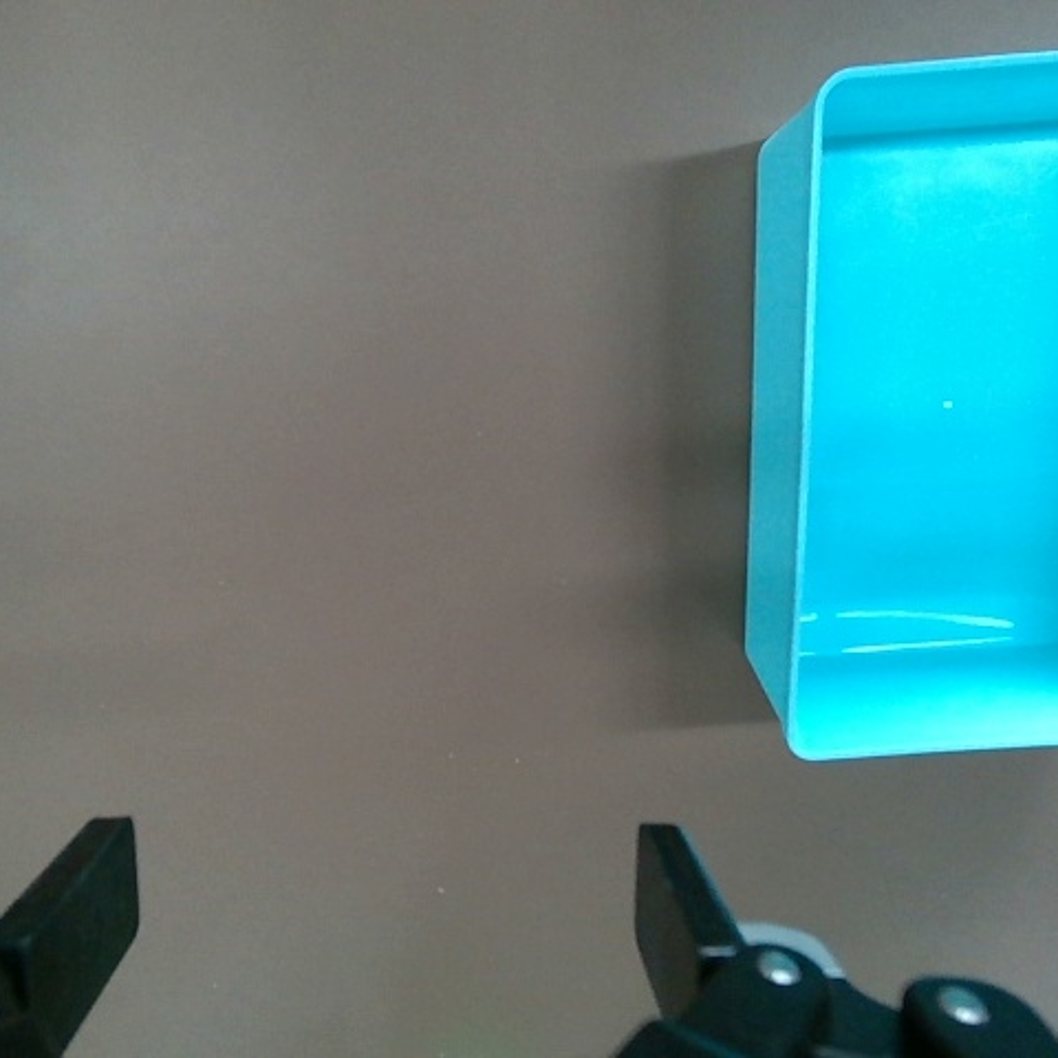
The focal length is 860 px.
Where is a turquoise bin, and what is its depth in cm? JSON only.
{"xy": [953, 468], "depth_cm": 49.1}
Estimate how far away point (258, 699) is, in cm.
54.0
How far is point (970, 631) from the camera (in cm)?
51.7
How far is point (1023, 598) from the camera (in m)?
0.51
